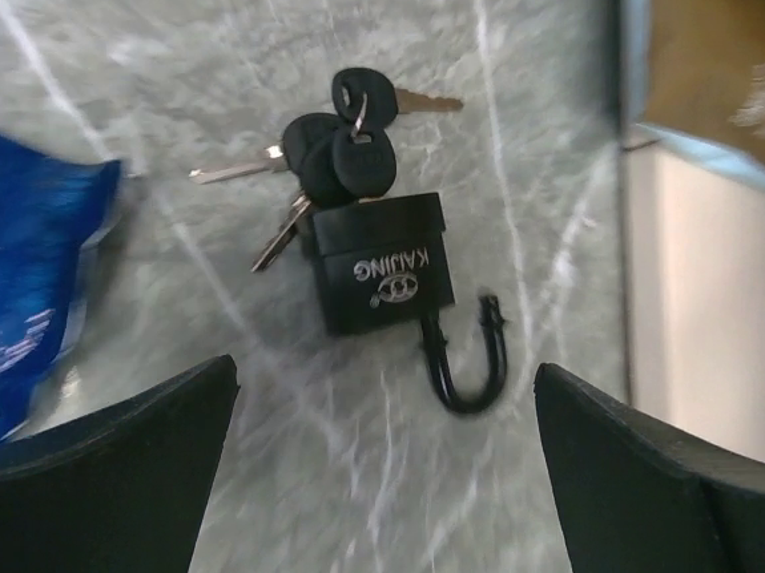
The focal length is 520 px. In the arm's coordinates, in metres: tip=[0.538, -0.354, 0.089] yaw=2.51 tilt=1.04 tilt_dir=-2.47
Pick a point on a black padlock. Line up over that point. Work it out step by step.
Black padlock: pixel (382, 270)
Where the gripper would land: (322, 368)
Offset right in the image ≈ 0.014 m
Offset up in the image ≈ 0.038 m
Image right, in the arm's axes = (cos(yaw), sin(yaw)) = (cos(2.51), sin(2.51)) = (-0.807, 0.590)
Image up, in the arm's axes = (-sin(yaw), cos(yaw)) = (-0.590, -0.807)
Move = offset right × image right + offset up × image up = 0.014 × (-0.807, 0.590) + 0.038 × (-0.590, -0.807) = (-0.034, -0.022) m
Goal = tip + move = (0.538, -0.354) + (-0.034, -0.022) = (0.504, -0.376) m
Distance to move = √((-0.034)² + (-0.022)²) = 0.040 m
Lined up already (within 0.02 m)? 0.040 ≥ 0.02, so no
